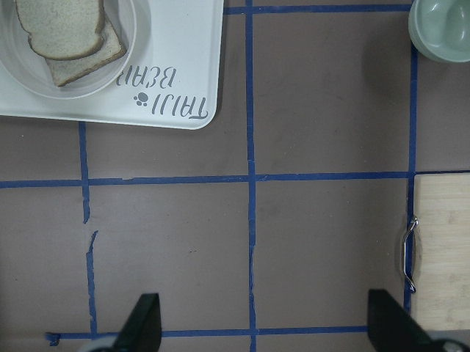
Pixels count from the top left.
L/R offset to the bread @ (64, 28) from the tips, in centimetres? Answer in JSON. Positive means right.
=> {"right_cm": -23.5}
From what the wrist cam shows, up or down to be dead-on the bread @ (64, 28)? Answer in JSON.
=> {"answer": "up"}
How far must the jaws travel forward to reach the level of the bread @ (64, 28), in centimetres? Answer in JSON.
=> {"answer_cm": 30.3}
